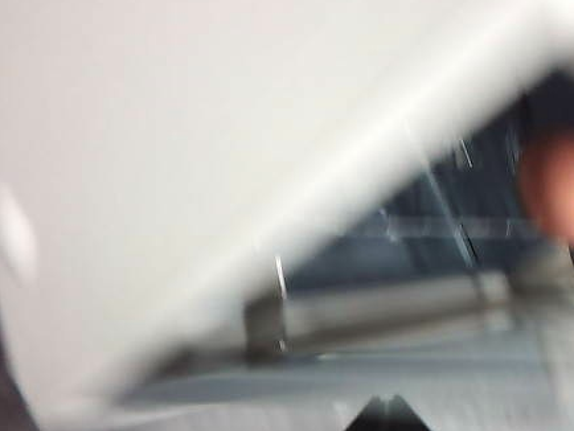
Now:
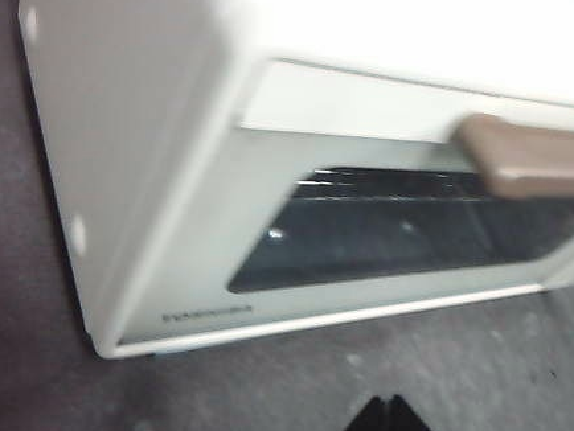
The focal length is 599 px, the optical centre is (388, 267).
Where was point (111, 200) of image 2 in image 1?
[111, 206]
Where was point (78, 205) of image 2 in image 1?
[22, 195]
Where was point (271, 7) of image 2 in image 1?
out of view
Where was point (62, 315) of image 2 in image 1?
out of view
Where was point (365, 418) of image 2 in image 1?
on the gripper
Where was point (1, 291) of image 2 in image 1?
out of view
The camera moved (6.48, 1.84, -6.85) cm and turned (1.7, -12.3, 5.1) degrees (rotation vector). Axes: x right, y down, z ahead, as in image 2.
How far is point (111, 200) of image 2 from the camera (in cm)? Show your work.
In image 1: (111, 206)
Lens distortion: small
Corrected for the turn = (111, 206) rotated by (-1.7, 12.3, -5.1) degrees = (252, 245)
Parallax in x = 252 - 111 = 141 px
Pixels from centre = 252 - 388 = -136 px
Depth = (focal length * move right - pixels from centre * move ahead) / parallax = (599 * 6.48 - (-136) * (-6.85)) / 141 = (3881.52 - 931.6) / 141 = 2949.92 / 141 = 20.9 cm
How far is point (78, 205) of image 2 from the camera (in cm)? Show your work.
In image 1: (22, 195)
Lens distortion: small
Corrected for the turn = (22, 195) rotated by (-1.7, 12.3, -5.1) degrees = (177, 243)
Parallax in x = 177 - 78 = 99 px
Pixels from centre = 177 - 388 = -211 px
Depth = (focal length * move right - pixels from centre * move ahead) / parallax = (599 * 6.48 - (-211) * (-6.85)) / 99 = (3881.52 - 1445.35) / 99 = 2436.17 / 99 = 24.6 cm
